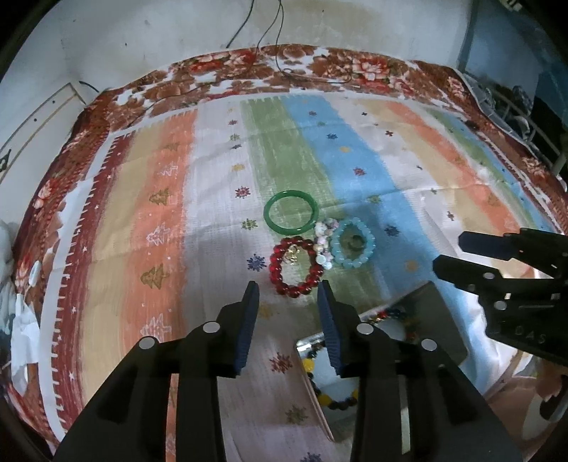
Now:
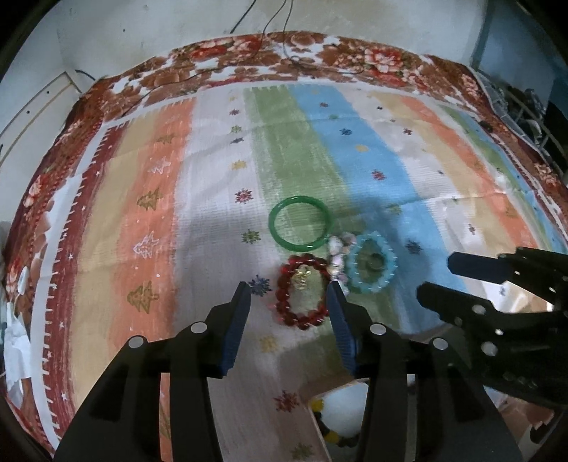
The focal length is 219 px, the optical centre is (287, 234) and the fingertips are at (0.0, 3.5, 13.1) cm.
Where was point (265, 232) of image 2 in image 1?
[261, 220]
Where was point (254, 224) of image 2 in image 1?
[251, 214]
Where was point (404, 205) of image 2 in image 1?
[383, 196]
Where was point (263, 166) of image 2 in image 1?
[259, 168]
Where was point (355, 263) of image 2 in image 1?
[338, 243]
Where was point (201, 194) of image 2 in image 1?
[206, 191]
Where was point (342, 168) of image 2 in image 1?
[327, 167]
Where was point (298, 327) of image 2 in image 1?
[289, 296]
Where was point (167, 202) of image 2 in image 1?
[176, 198]
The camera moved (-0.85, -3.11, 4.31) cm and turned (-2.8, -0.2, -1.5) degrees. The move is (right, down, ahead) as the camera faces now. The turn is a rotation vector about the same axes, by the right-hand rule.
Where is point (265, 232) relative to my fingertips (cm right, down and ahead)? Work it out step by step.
In image 1: (261, 220)
Lens distortion: small
Without the rotation = (261, 220) rotated by (2.8, 0.2, 1.5) degrees = (262, 209)
Shift in y = 209 - 232 = -23 px
Pixels from centre = 209 - 234 = -25 px
Depth = (focal length * move down - pixels from centre * move ahead) / shift = (219 * (-3.11) - (-25) * 4.31) / (-23) = (-681.09 - (-107.75)) / (-23) = -573.34 / (-23) = 24.9 cm
Right of the camera = (x - centre x) * depth / focal length = (265 - 287) * 24.9 / 219 = -2.5 cm
Down from the camera = (y - centre y) * depth / focal length = (232 - 234) * 24.9 / 219 = -0.2 cm
From the fingertips = (right, down, depth) - fingertips = (-2.5, -0.2, 24.9) - (0.0, 3.5, 13.1) = (-2.5, -3.7, 11.8) cm
If I closed now, would that point be between the fingertips? no
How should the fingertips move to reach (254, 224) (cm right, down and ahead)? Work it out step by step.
In image 1: (251, 214)
Lens distortion: small
Without the rotation = (251, 214) rotated by (2.8, 0.2, 1.5) degrees = (252, 202)
Shift in y = 202 - 224 = -22 px
Pixels from centre = 202 - 234 = -32 px
Depth = (focal length * move down - pixels from centre * move ahead) / shift = (219 * (-3.11) - (-32) * 4.31) / (-22) = (-681.09 - (-137.92)) / (-22) = -543.17 / (-22) = 24.7 cm
Right of the camera ~ -3.9 cm
Down from the camera ~ -1.2 cm
From the fingertips = (right, down, depth) - fingertips = (-3.9, -1.2, 24.7) - (0.0, 3.5, 13.1) = (-3.9, -4.7, 11.6) cm
If I closed now, would that point be between the fingertips? no
